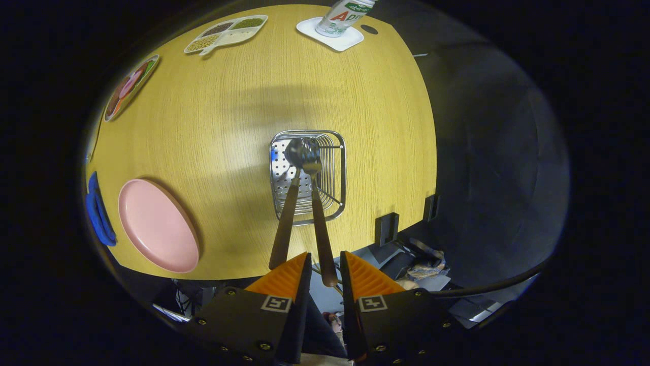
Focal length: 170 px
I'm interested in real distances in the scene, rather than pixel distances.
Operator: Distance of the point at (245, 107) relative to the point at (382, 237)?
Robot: About 41.7 centimetres, straight-line.
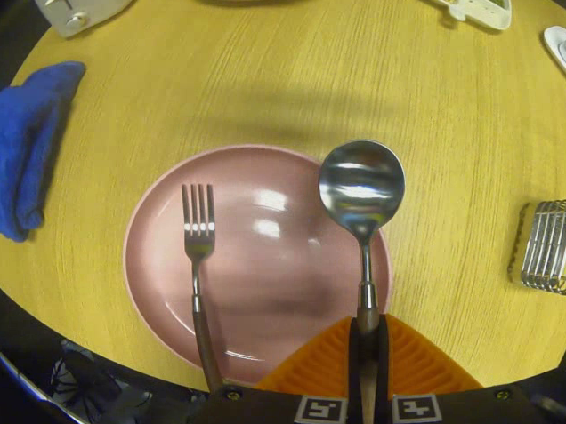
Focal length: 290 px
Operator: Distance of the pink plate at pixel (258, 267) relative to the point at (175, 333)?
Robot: About 10.4 centimetres, straight-line.
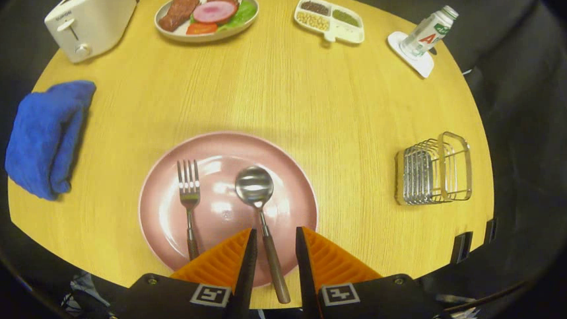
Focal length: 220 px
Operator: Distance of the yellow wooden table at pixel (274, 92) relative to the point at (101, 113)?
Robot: About 28.2 centimetres, straight-line.
